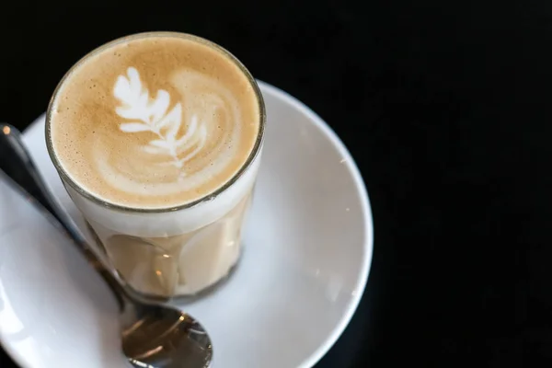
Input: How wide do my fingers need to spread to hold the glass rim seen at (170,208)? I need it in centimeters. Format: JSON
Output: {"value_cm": 8.3}
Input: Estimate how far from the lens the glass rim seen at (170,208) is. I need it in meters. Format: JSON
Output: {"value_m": 0.322}
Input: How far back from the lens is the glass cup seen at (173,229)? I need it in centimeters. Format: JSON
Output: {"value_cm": 33.8}
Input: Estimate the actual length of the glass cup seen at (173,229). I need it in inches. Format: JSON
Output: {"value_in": 4.3}
